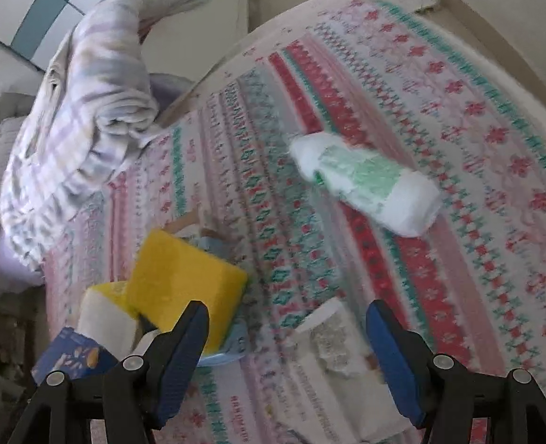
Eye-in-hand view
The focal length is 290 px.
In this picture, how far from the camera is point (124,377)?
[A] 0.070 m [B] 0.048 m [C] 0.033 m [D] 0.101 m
[A] 0.070 m
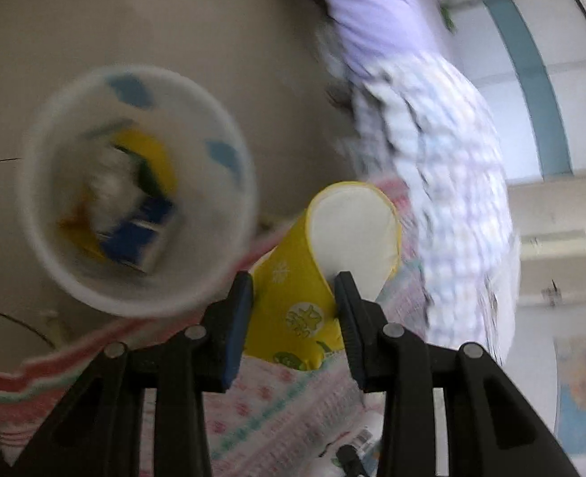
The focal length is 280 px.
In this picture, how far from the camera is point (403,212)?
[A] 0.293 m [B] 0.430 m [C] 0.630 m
[B] 0.430 m
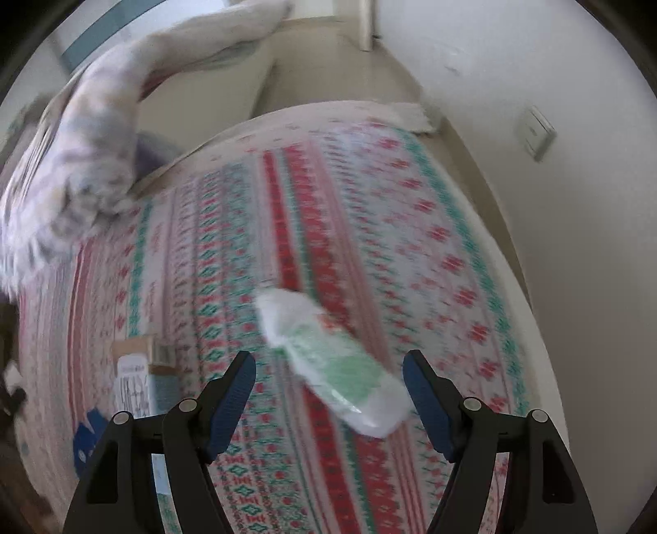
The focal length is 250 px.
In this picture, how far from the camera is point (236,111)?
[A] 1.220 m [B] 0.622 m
[B] 0.622 m
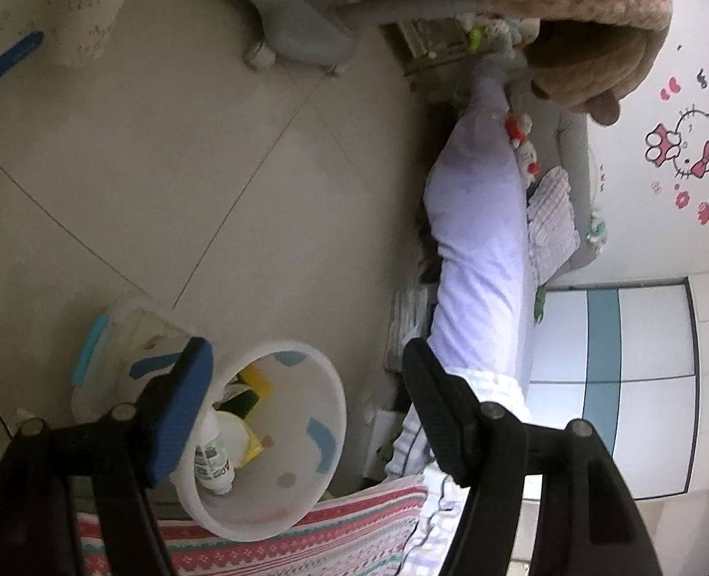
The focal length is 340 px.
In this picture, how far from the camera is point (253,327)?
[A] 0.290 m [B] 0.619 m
[B] 0.619 m
